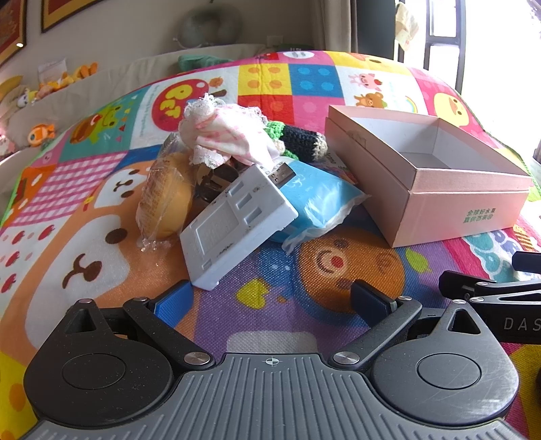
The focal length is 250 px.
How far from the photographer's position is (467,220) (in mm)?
176

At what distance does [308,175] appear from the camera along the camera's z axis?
0.611ft

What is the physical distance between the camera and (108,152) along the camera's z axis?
1.266 ft

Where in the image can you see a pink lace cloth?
(223, 135)

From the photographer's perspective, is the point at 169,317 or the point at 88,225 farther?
the point at 88,225

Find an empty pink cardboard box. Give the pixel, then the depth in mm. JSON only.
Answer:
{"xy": [463, 210], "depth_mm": 171}

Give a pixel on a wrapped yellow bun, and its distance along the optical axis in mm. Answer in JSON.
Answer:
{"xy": [166, 200], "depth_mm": 156}

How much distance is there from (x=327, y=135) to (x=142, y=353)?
30.6cm

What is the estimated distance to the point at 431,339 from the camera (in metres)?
0.06

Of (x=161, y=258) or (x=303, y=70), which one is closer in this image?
(x=161, y=258)

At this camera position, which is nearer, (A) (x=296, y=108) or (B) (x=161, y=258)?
(B) (x=161, y=258)

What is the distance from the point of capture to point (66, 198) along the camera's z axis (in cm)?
28.8

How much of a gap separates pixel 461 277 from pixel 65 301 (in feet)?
0.90

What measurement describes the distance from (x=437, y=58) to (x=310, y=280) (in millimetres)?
3276

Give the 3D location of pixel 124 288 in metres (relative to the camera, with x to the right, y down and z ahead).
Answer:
(-0.103, 0.045, 0.152)

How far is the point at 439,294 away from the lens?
0.14 metres

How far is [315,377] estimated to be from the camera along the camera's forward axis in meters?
0.05

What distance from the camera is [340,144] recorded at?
26.2 cm

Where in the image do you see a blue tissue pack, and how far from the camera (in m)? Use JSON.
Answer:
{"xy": [321, 200], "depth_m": 0.168}

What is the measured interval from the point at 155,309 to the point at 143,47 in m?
1.45

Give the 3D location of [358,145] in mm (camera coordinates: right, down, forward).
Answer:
(82, -74, 220)
